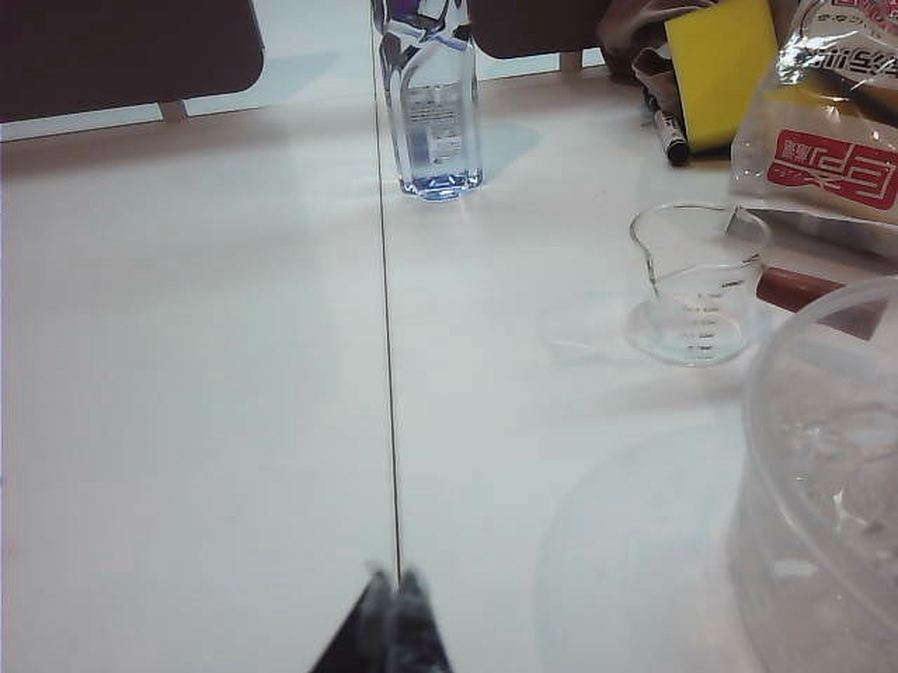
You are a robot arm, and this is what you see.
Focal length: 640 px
Input: what depth is the bottle at (425, 42) at
Output: 0.392 meters
Input: Right or left: which way to slide the gripper toward the marker at (671, 136)?
Output: right
Input: Along the approach axis only, how far from the fingertips to the marker at (671, 136)?
Output: 0.416 meters
